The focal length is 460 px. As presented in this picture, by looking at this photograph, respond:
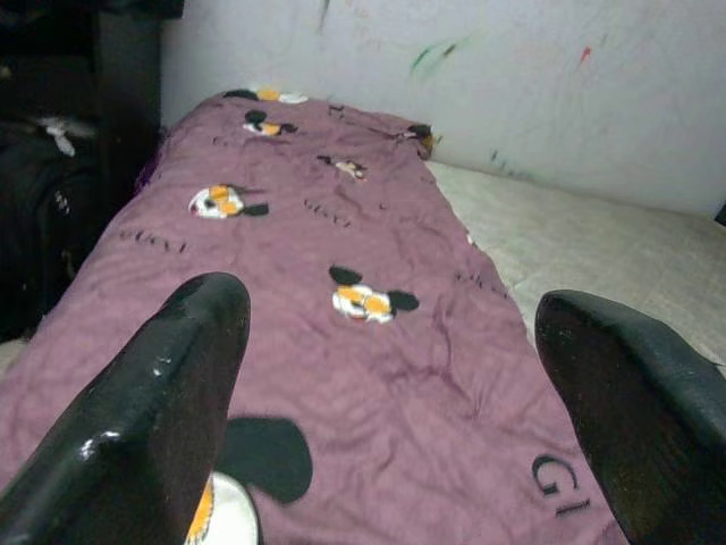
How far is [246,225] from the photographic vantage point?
2.508ft

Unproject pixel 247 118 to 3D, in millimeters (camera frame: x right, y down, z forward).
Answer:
(-297, -377, 1122)

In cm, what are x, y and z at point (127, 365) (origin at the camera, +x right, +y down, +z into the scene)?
(-3.4, 1.3, 6.4)

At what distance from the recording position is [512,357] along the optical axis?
0.614m

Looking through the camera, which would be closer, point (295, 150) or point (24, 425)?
point (24, 425)

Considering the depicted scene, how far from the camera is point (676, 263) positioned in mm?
1179

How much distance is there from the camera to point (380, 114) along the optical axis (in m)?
1.328

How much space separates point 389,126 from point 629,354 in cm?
130.8

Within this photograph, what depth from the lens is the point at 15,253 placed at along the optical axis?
859 millimetres

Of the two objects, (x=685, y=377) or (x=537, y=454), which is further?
(x=537, y=454)

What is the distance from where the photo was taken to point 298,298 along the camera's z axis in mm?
633

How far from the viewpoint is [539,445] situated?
0.491 metres

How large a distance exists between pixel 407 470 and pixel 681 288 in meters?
0.915

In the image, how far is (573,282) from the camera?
92.7 centimetres

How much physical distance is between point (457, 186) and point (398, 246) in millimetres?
509

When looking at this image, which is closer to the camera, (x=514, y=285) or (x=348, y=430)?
(x=348, y=430)

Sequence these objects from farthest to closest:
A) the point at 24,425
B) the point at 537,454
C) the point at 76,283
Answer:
the point at 76,283, the point at 537,454, the point at 24,425

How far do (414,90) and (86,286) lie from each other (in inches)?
40.76

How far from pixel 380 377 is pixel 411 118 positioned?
1004 mm

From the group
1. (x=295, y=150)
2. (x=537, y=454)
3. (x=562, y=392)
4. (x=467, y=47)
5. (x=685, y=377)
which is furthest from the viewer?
(x=467, y=47)

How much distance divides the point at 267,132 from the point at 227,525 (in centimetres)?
92.3

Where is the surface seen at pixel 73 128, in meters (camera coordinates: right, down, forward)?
(-0.603, -0.293, 0.931)

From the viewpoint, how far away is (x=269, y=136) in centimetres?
108.4
